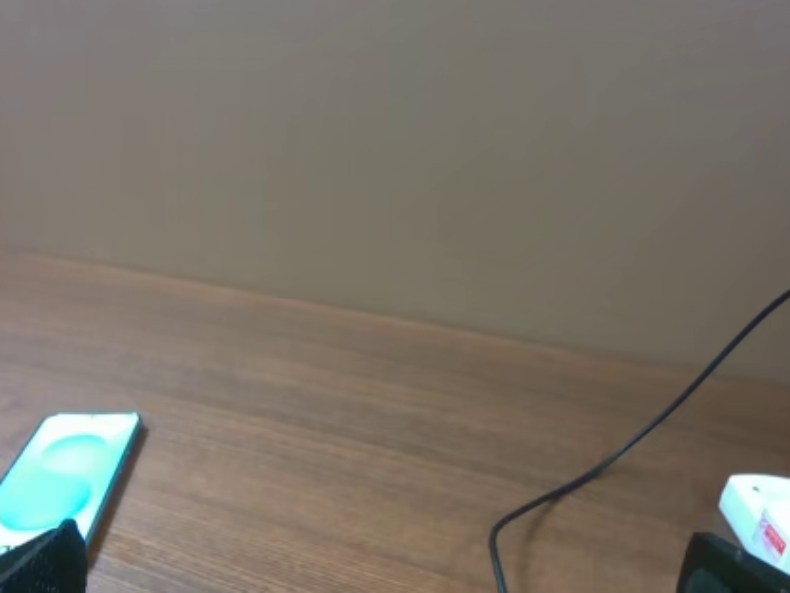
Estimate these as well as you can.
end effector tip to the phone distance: 14.0 inches
